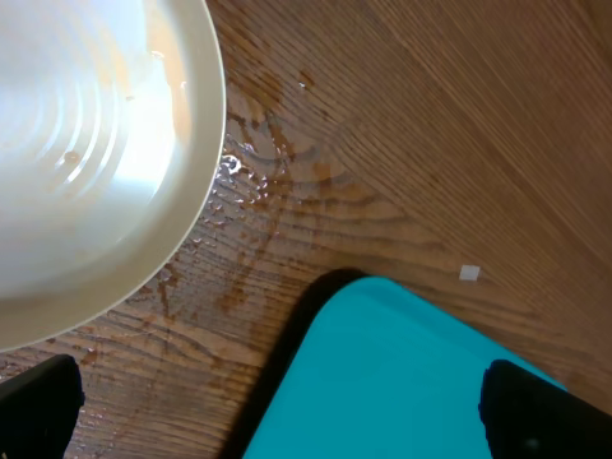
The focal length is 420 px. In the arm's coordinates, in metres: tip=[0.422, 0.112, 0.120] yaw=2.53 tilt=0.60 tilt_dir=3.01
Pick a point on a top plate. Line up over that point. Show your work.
Top plate: at (12, 152)
Where the gripper would land: (159, 267)
Gap right in the image ≈ -0.051 m
Gap up in the image ≈ 0.050 m
Image right, in the arm's axes = (cos(yaw), sin(yaw)) = (cos(2.53), sin(2.53)) = (-0.819, 0.574)
Image up, in the arm's axes = (-sin(yaw), cos(yaw)) = (-0.574, -0.819)
Move = gap right × image right + gap up × image up = -0.051 × (-0.819, 0.574) + 0.050 × (-0.574, -0.819) = (0.013, -0.070) m
Target = tip + move = (0.422, 0.112) + (0.013, -0.070) = (0.435, 0.042) m
Distance to move = √(0.013² + (-0.070)²) = 0.071 m
Lined up before moving (within 0.02 m)? 0.071 ≥ 0.02, so no
